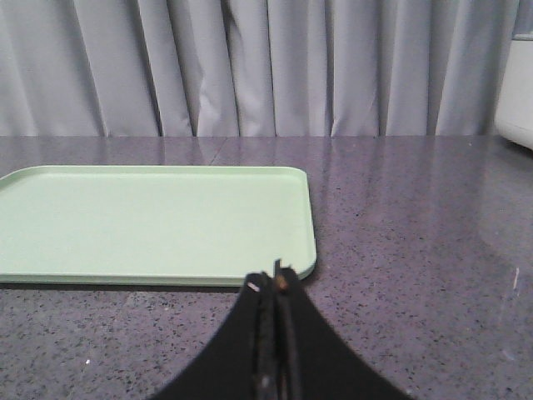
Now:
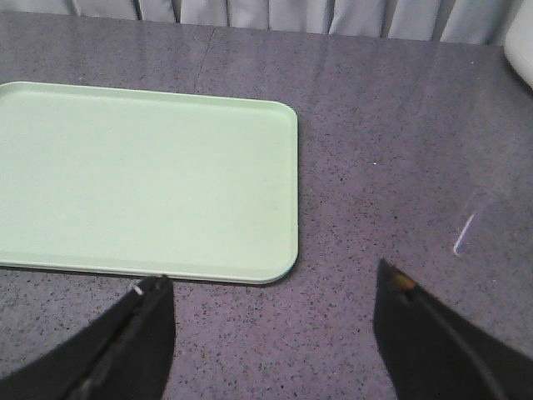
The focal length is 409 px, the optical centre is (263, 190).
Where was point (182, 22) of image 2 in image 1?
[198, 135]
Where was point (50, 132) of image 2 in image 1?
[66, 195]
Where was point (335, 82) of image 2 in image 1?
[341, 160]
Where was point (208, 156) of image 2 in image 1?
[219, 203]
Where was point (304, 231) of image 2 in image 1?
[322, 250]
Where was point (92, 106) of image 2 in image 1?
[109, 179]
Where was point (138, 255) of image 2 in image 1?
[141, 270]
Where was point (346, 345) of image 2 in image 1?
[386, 338]
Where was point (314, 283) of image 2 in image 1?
[339, 288]
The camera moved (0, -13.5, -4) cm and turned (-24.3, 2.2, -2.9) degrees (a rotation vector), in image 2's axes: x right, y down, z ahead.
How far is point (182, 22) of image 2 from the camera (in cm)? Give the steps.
In image 1: (198, 135)
Lens distortion: small
Corrected for the turn = (198, 135) rotated by (24.3, -2.2, 2.9) degrees = (177, -71)
Disparity in y = -71 - 22 = -93 px
Pixels from centre = -71 - 190 = -261 px
Depth = (focal length × move down - pixels from centre × move ahead) / disparity = (409 × (-13.5) - (-261) × (-4)) / (-93) = (-5521.5 - 1044) / (-93) = -6565.5 / (-93) = 70.6 cm
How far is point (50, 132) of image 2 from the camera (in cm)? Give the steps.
In image 1: (66, 195)
Lens distortion: small
Corrected for the turn = (66, 195) rotated by (24.3, -2.2, 2.9) degrees = (30, -3)
Disparity in y = -3 - 132 = -135 px
Pixels from centre = -3 - 190 = -193 px
Depth = (focal length × move down - pixels from centre × move ahead) / disparity = (409 × (-13.5) - (-193) × (-4)) / (-135) = (-5521.5 - 772) / (-135) = -6293.5 / (-135) = 46.6 cm
